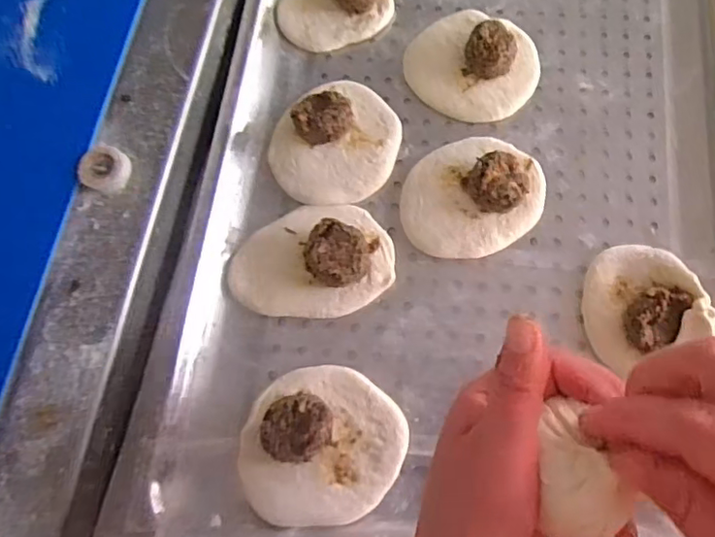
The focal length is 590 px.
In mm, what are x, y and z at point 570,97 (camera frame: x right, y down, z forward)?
(166, -132, 424)

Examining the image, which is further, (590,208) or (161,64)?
(161,64)

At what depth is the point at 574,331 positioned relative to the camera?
1.269ft

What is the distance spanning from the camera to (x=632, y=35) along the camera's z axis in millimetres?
425

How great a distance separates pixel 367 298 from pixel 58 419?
0.649 ft

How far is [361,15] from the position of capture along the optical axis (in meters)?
0.463

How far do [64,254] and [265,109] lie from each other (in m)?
0.168

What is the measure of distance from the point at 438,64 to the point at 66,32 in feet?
0.936

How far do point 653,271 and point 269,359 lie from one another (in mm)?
263

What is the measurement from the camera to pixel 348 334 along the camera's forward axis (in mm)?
414

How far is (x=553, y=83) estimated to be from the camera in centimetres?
42.9

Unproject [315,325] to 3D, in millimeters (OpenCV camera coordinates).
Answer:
(-26, 37, 418)

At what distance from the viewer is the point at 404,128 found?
44.0 cm

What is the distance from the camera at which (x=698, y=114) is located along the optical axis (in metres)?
0.391

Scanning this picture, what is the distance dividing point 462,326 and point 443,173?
0.367 ft

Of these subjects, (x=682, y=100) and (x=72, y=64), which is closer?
(x=682, y=100)

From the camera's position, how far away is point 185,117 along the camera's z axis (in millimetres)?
443

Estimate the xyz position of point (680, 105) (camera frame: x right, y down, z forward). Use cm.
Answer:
(24.2, -12.1, 39.8)

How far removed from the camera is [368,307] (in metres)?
0.415

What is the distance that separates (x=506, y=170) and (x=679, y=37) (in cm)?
18.6
